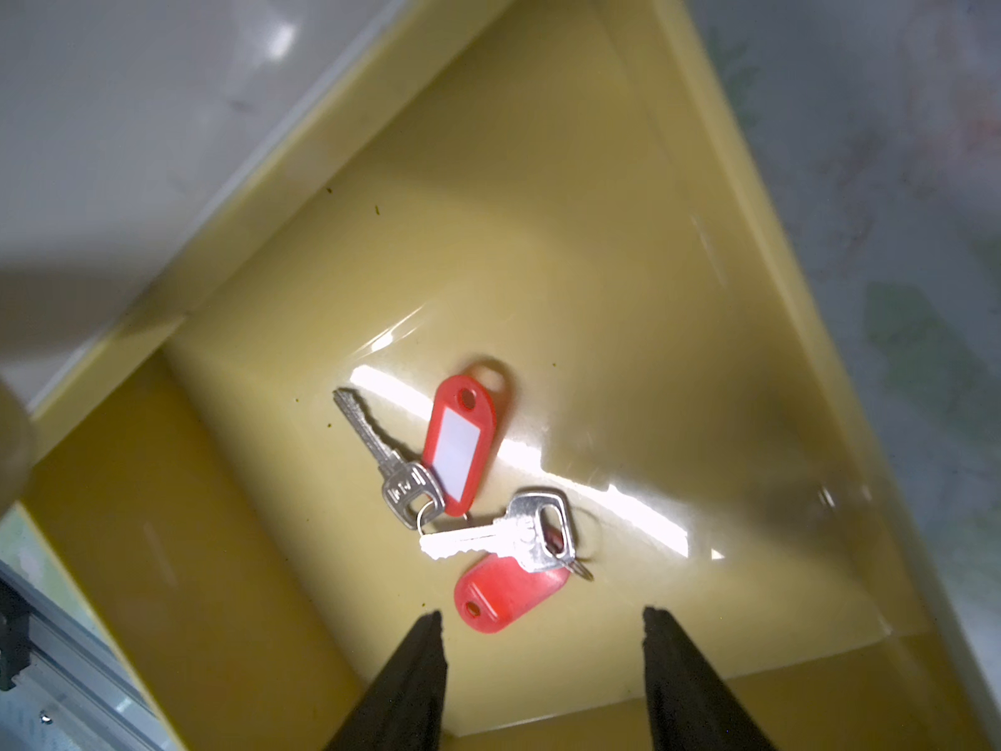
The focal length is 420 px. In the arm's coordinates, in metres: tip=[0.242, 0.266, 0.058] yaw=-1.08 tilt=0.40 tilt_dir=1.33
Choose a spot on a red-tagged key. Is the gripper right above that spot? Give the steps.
Red-tagged key: pixel (462, 426)
Spot straight below the gripper: (574, 529)
Gap right in the picture ≈ -0.034 m
Gap up in the picture ≈ 0.032 m
Picture right, in the arm's axes = (cos(yaw), sin(yaw)) = (cos(-1.08), sin(-1.08)) = (0.471, -0.882)
Picture up, in the arm's axes = (-sin(yaw), cos(yaw)) = (0.882, 0.471)
Move = gap right · picture right + gap up · picture up = -0.034 · (0.471, -0.882) + 0.032 · (0.882, 0.471) = (0.012, 0.045) m
Target = tip + move = (0.242, 0.266) + (0.012, 0.045) = (0.254, 0.311) m
Distance to move = √(0.012² + 0.045²) = 0.047 m
Lined up (within 0.02 m)? 0.047 ≥ 0.02, so no
